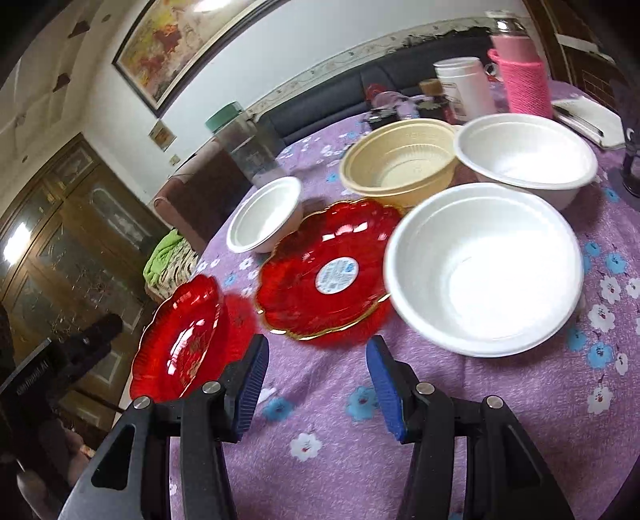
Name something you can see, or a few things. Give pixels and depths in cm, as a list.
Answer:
- small red plate (328,268): 25.1 cm

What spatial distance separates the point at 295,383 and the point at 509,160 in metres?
0.31

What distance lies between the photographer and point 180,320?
32.4cm

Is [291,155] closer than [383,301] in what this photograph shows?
No

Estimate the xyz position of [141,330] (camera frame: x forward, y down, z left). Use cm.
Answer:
(246.5, 68.1, 219.6)

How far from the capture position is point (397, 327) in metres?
0.17

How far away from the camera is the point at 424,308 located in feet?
0.47

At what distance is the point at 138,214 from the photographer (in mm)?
2608

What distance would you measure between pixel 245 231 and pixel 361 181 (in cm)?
19.1

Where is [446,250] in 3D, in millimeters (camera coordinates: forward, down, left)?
(169, -20, -100)

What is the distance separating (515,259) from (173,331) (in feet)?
1.36

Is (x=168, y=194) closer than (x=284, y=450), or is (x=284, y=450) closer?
(x=284, y=450)

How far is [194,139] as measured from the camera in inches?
73.55

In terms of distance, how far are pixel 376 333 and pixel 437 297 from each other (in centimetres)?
5.3

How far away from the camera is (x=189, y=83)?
1.37 m

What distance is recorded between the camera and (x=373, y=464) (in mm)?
116

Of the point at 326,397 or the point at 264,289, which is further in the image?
the point at 264,289

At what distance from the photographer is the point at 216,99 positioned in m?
1.50
